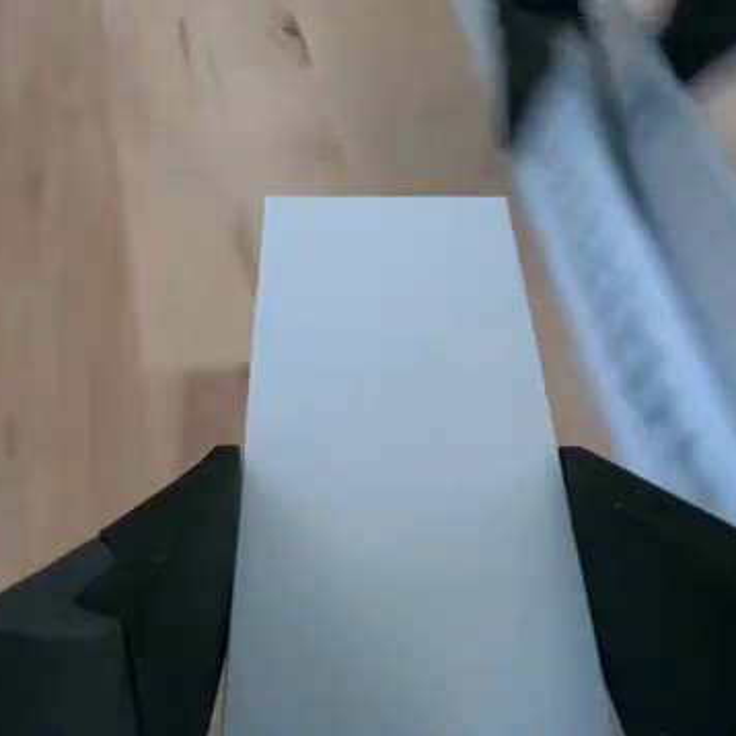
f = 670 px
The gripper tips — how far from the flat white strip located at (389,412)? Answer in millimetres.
14 mm away.
